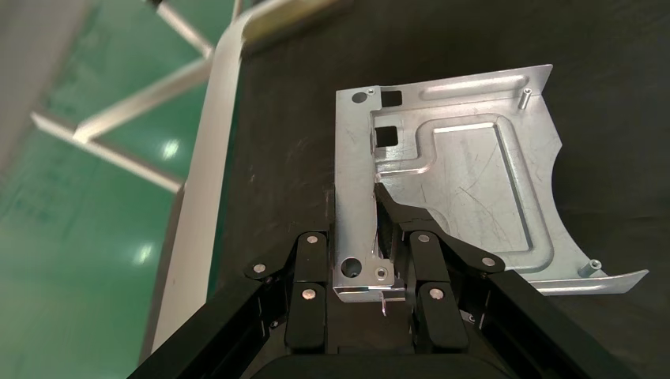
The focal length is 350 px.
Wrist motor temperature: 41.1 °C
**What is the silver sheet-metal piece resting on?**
A dark, flat surface

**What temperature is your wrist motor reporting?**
41.1 °C

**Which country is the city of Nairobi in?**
Kenya

**How far back from the plate seen at (x=467, y=181) is the point at (x=267, y=123) along the optical axis? Answer in inches.**
4.7

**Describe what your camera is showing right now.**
A black two-fingered gripper is positioned around the edge of a silver stamped metal part on a dark surface, with a green floor and a pale frame off to the left.

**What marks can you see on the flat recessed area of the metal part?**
It has several thin, light scratches across its surface.

